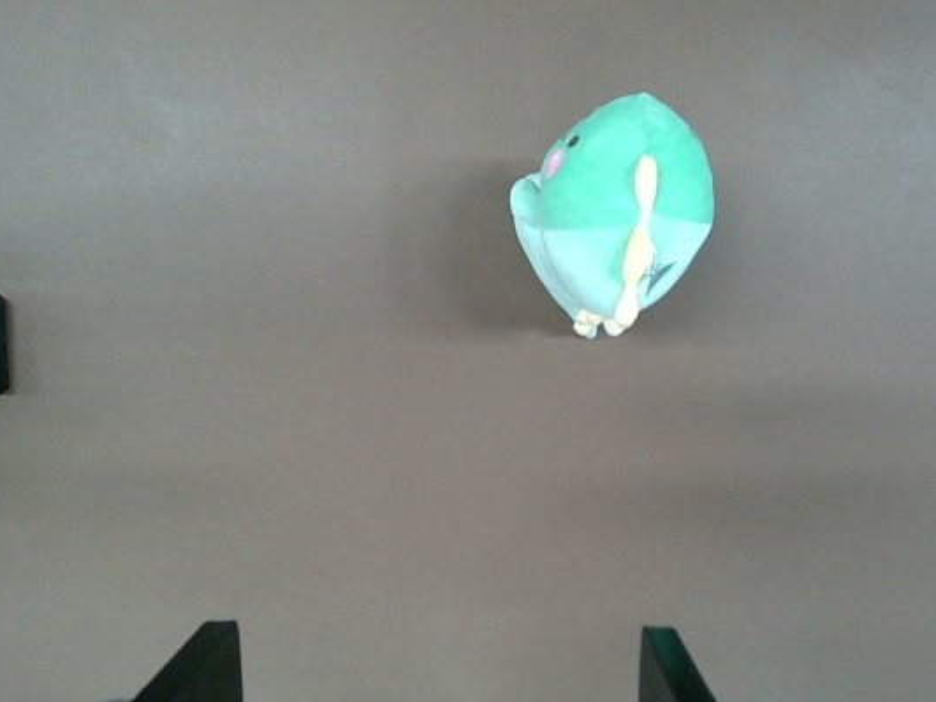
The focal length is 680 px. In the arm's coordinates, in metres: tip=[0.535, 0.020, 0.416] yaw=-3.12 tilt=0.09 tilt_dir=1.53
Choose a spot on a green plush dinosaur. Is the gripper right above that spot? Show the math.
Green plush dinosaur: pixel (620, 208)
Where the gripper would land: (476, 364)
Error right in the picture ≈ 0.083 m
Error up in the picture ≈ 0.114 m
Picture right, in the arm's axes = (cos(yaw), sin(yaw)) = (cos(-3.12), sin(-3.12)) = (-1.000, -0.022)
Picture up, in the arm's axes = (-sin(yaw), cos(yaw)) = (0.022, -1.000)
Move = error right × picture right + error up × picture up = 0.083 × (-1.000, -0.022) + 0.114 × (0.022, -1.000) = (-0.080, -0.116) m
Goal = tip + move = (0.535, 0.020) + (-0.080, -0.116) = (0.455, -0.096) m
Length of the move = √((-0.080)² + (-0.116)²) = 0.141 m
Lined up (within 0.02 m)? 0.141 ≥ 0.02, so no
